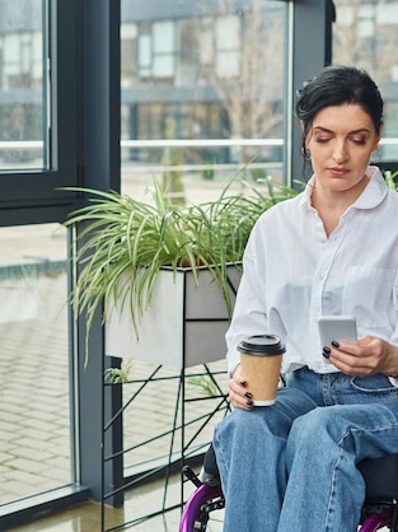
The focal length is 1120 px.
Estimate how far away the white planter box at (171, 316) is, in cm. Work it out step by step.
Opposite edges: (105, 322), (229, 322)
Actual size ≈ 30.8 cm
Size in pixels = 229 - 105 = 124 px
Depth = focal length · actual size / size in pixels = 1120 · 30.8 / 124 = 278.2 cm
